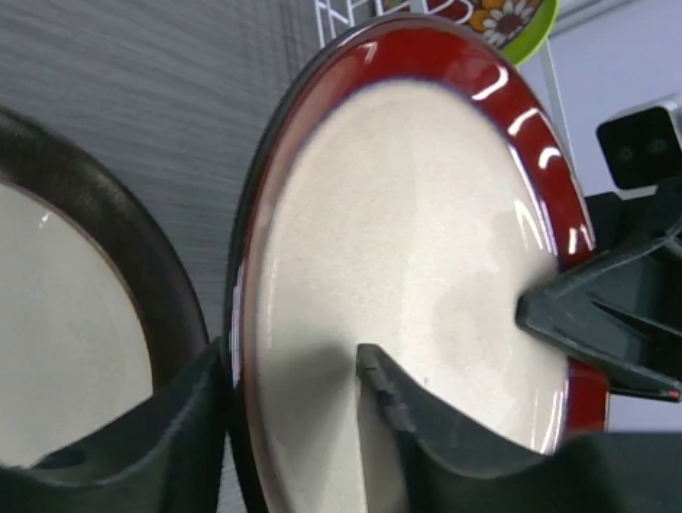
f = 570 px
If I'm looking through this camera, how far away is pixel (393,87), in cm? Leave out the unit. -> 17.6
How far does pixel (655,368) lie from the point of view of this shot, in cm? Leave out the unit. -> 24.3
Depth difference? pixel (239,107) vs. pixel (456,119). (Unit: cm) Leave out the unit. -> 17.4
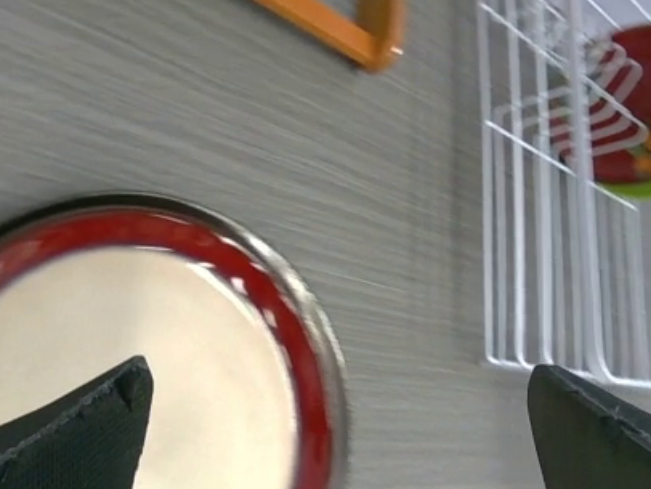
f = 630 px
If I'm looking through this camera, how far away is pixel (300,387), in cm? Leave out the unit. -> 33.3
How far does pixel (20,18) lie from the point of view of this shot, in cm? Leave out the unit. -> 30.8
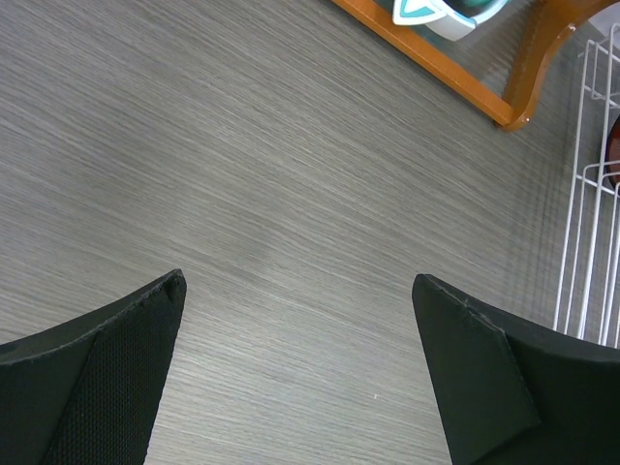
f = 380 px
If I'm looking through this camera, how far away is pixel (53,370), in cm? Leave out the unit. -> 7.1
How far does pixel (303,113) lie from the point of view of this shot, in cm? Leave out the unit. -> 33.1
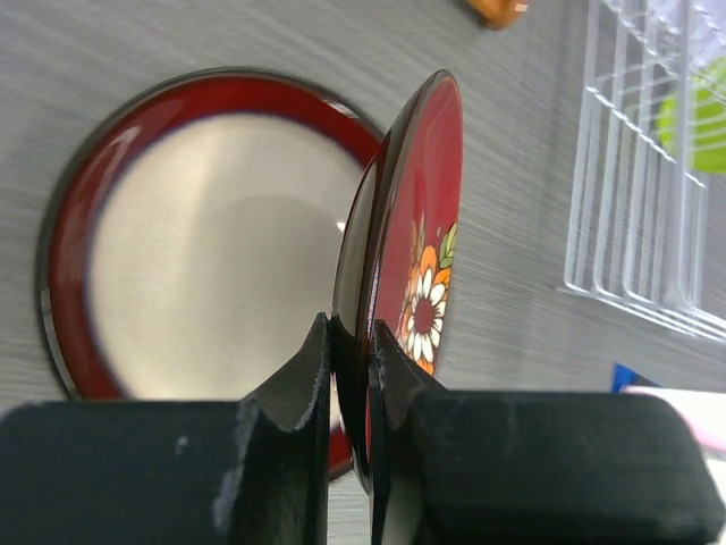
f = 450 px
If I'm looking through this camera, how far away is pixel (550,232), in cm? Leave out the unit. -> 41.1
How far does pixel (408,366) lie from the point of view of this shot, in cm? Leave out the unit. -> 10.2
